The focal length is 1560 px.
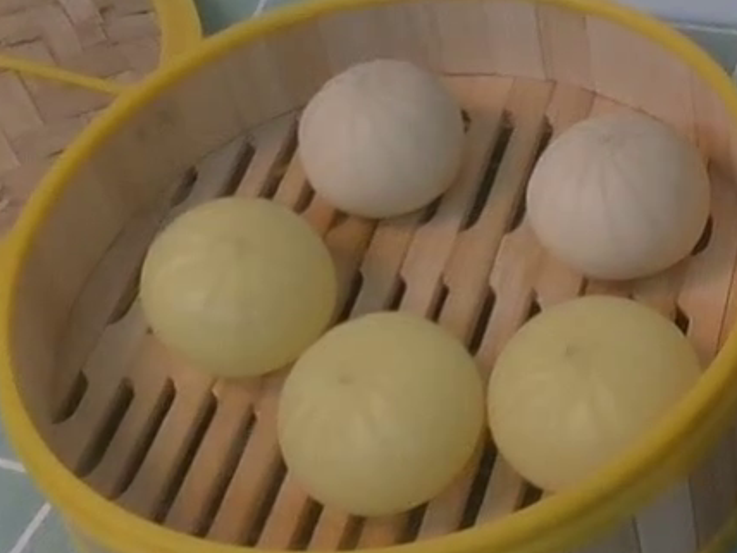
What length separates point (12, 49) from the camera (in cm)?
56.2

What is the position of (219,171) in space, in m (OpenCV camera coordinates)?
(-0.048, -0.034, 0.505)

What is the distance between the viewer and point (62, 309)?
46.8 centimetres

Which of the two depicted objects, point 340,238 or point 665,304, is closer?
point 665,304

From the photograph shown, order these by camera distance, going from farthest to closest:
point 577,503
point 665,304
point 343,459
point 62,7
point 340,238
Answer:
1. point 62,7
2. point 340,238
3. point 665,304
4. point 343,459
5. point 577,503

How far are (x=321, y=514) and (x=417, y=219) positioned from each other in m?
0.106

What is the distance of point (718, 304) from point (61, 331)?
0.190 m

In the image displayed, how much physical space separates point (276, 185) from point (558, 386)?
15.5 centimetres

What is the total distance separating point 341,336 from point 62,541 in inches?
4.42

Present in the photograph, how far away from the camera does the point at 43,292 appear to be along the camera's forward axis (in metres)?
0.462

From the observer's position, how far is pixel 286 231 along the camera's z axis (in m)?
0.450

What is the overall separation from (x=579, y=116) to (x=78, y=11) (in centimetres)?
19.4

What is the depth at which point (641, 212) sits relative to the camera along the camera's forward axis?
0.426 m

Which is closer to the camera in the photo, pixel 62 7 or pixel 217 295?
pixel 217 295

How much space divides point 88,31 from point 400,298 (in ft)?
0.561

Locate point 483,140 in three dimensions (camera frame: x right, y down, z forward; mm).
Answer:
(37, -43, 497)

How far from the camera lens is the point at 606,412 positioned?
0.375 meters

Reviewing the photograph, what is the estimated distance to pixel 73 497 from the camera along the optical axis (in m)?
0.393

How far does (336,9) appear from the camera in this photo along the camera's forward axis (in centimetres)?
50.2

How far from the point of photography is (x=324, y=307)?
17.48 inches

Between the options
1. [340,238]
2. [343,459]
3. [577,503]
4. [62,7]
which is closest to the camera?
[577,503]

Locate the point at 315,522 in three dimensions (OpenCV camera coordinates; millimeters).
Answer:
(-14, 66, 420)

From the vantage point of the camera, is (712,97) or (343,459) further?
(712,97)
